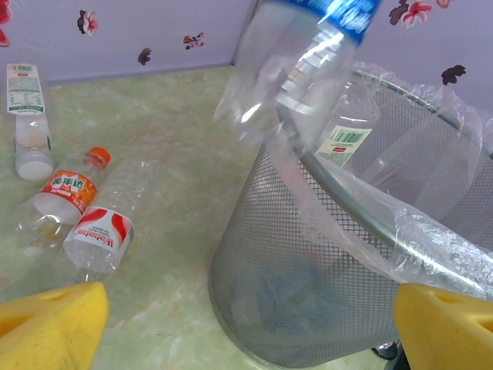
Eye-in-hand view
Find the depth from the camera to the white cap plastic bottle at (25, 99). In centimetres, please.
42.1 centimetres
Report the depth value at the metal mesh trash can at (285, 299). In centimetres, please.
27.3 centimetres
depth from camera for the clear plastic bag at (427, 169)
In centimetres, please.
35.7 centimetres
